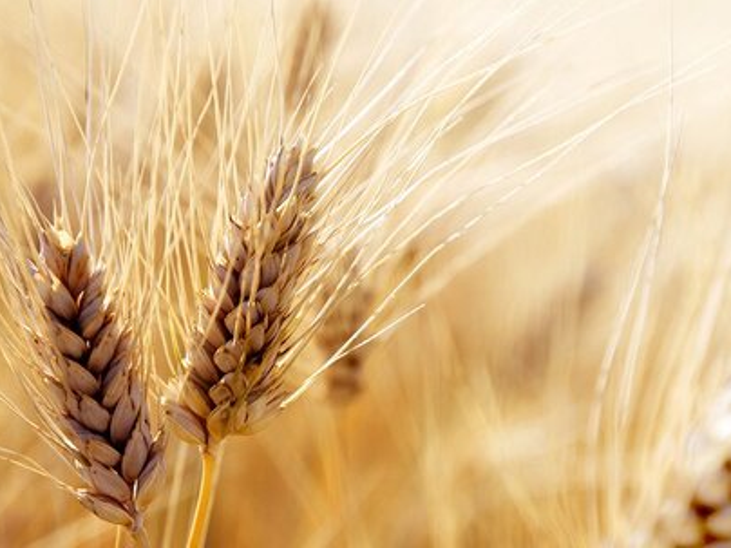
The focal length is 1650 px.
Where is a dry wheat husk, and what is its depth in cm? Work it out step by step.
Pixel: (96, 384)
Edge pixels: (56, 228), (136, 532)
Span in pixels = √((136 - 56)² + (532 - 228)²) = 314 px
Real span ≈ 6.2 cm
Distance = focal length × real span / span in pixels = 1650 × 6.2 / 314 = 32.6 cm
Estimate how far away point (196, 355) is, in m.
0.334
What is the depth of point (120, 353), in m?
0.330
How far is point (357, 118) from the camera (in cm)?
35.6
